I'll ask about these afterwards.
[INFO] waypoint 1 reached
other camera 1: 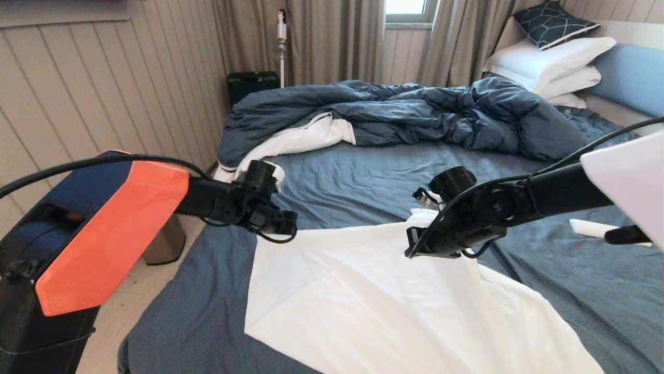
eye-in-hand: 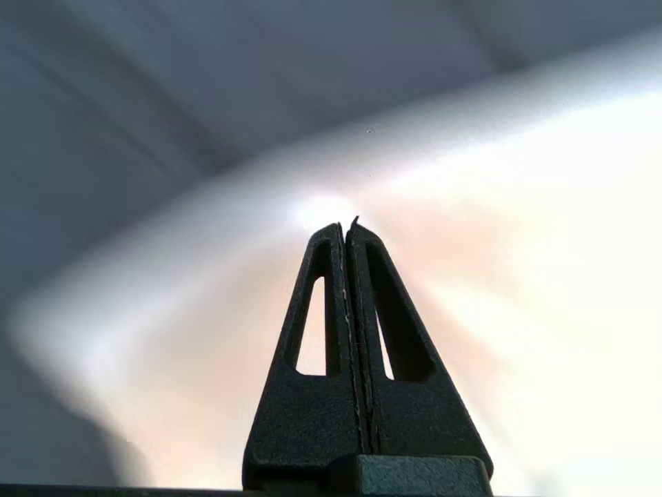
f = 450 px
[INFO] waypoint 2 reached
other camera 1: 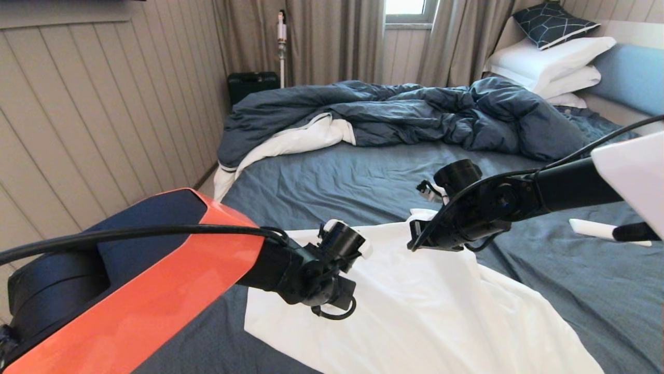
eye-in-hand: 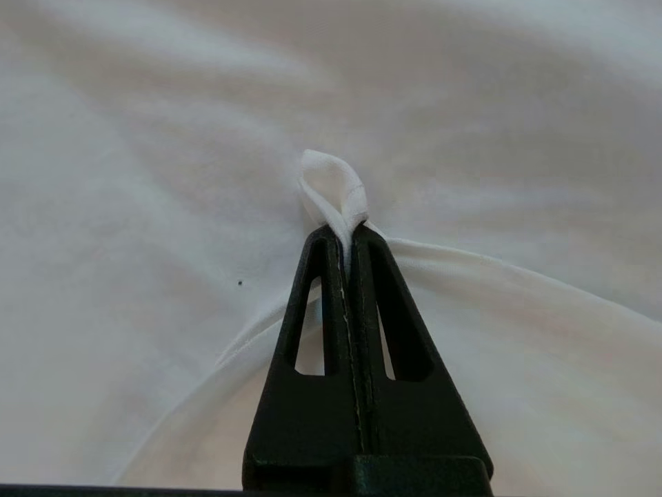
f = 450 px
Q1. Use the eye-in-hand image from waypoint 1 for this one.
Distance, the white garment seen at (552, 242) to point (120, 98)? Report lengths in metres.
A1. 0.166 meters

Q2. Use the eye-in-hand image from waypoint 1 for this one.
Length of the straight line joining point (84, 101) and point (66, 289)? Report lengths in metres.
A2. 0.062 meters

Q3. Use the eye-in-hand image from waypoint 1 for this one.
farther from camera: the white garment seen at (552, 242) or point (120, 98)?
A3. the white garment seen at (552, 242)

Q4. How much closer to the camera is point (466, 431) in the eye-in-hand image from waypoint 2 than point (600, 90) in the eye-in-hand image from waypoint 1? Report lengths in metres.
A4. 0.108 meters

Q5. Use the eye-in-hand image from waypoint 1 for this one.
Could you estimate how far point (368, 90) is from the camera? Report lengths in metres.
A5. 0.163 meters

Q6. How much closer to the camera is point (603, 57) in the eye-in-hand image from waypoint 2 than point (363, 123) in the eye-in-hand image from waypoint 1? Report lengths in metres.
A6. 0.042 meters

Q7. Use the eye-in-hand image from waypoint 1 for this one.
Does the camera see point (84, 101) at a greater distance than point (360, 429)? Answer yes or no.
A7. yes

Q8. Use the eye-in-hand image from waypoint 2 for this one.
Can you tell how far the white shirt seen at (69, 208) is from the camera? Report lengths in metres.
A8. 0.130 meters

